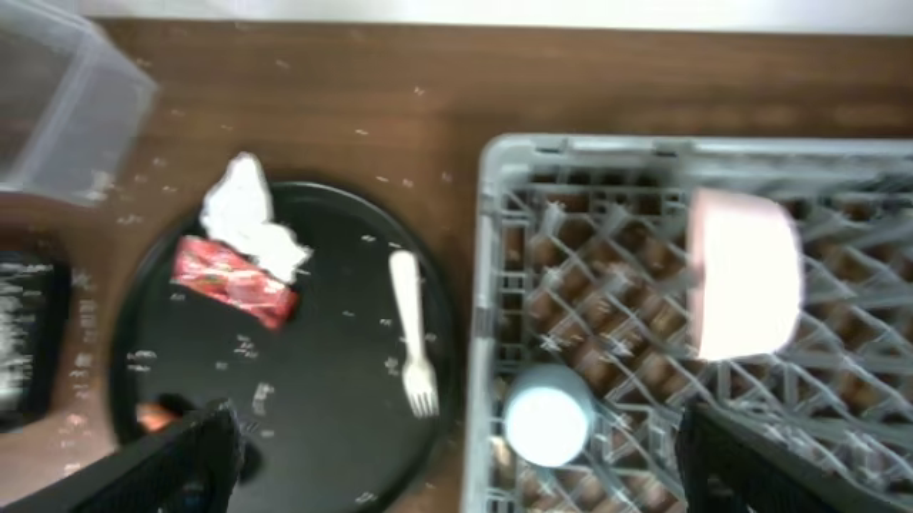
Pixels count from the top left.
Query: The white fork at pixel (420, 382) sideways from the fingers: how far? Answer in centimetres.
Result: 3.2 cm to the left
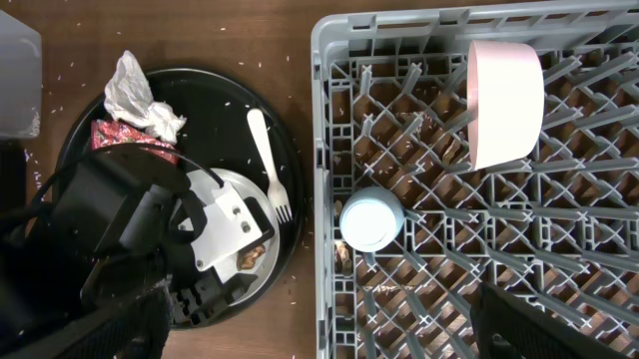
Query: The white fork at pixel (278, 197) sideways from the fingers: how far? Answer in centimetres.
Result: 5.3 cm to the left
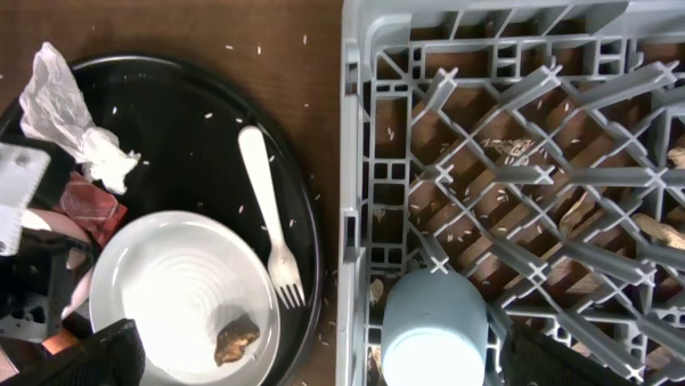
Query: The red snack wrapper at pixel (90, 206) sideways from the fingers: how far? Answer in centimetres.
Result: 21.7 cm to the left
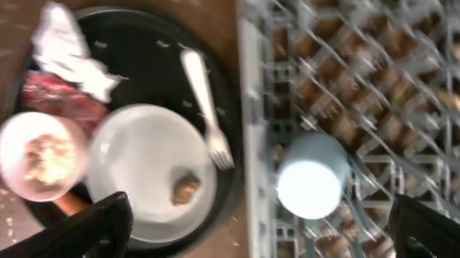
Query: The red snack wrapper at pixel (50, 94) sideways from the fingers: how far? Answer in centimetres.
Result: 30.2 cm to the left
